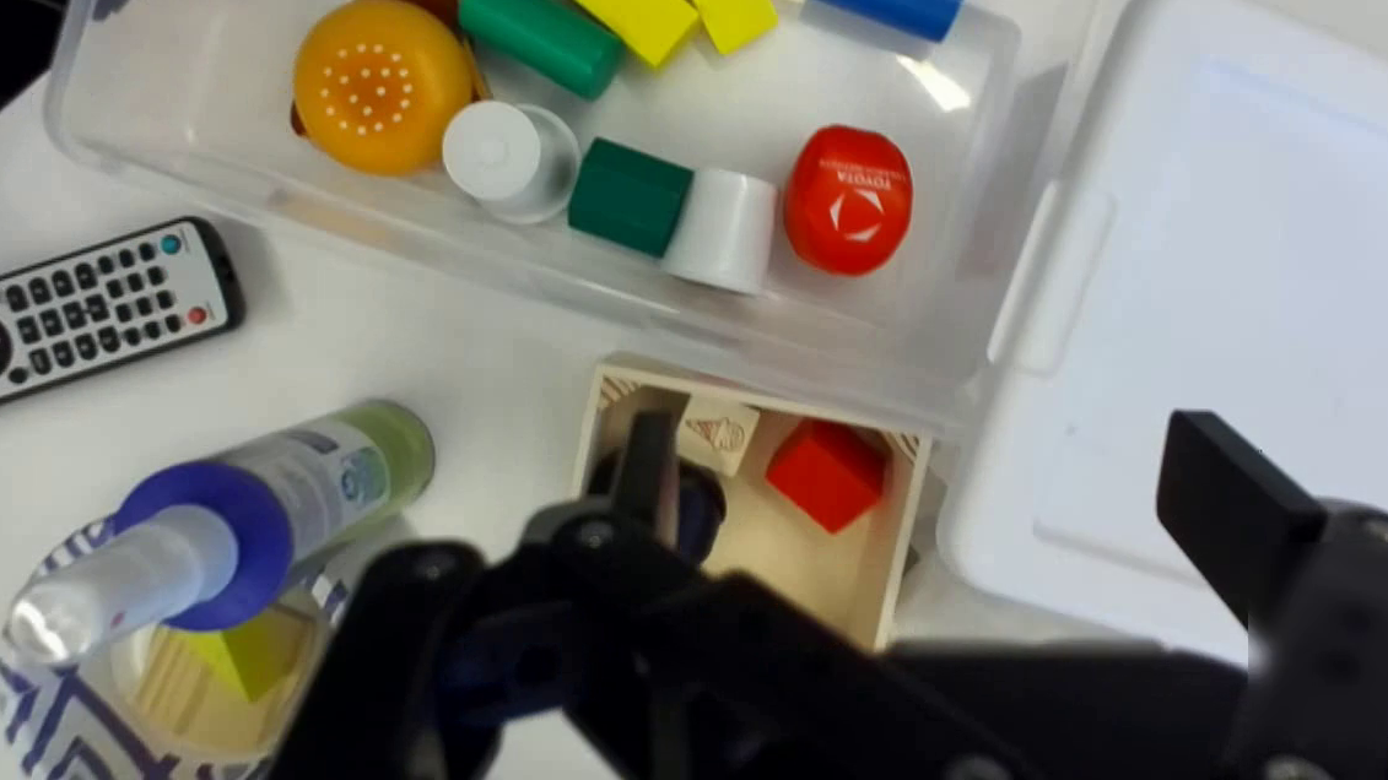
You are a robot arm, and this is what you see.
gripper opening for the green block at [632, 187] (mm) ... 42
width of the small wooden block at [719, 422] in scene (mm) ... 31
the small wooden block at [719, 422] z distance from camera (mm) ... 374
